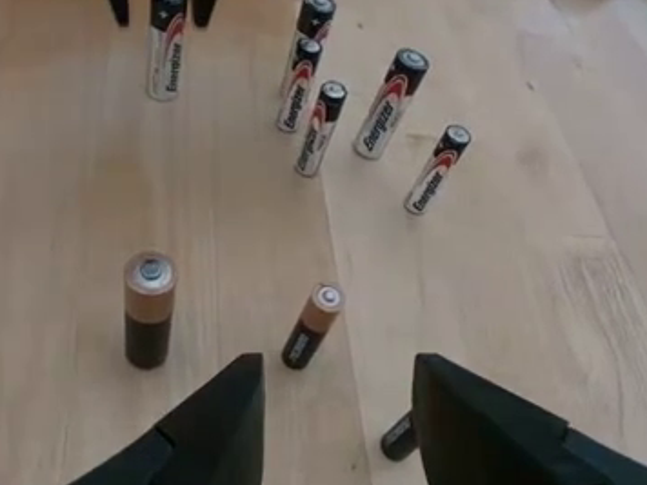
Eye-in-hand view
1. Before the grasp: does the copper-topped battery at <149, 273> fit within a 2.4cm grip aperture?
yes
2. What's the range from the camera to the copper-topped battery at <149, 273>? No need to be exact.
~15cm
